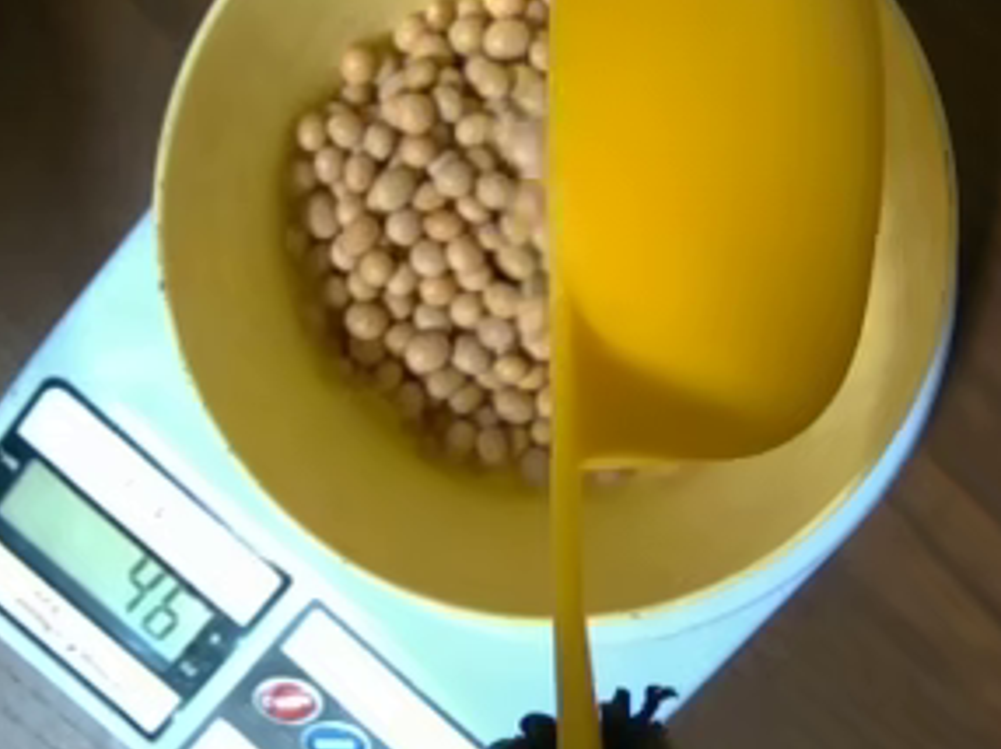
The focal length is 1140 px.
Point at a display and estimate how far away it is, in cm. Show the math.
Location: (99, 558)
Endpoints: (15, 483), (192, 638)
Size in pixels = sqrt((192 - 15)**2 + (638 - 483)**2) = 235 px
Real size ~ 5.1 cm
Distance from the camera = focal length * real size / size in pixels = 1140 * 5.1 / 235 = 24.7 cm
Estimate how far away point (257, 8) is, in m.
0.171
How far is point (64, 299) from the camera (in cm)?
25.7
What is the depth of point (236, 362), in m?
0.182
